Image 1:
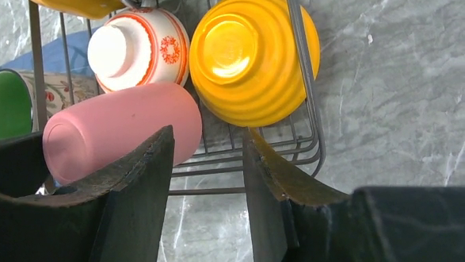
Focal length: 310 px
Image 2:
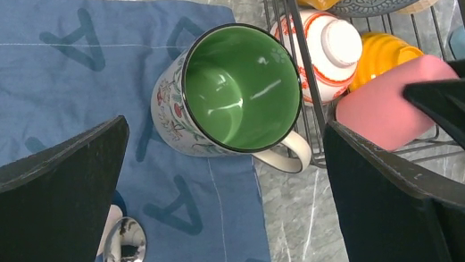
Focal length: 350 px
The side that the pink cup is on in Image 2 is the right.
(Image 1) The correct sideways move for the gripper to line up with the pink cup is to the left.
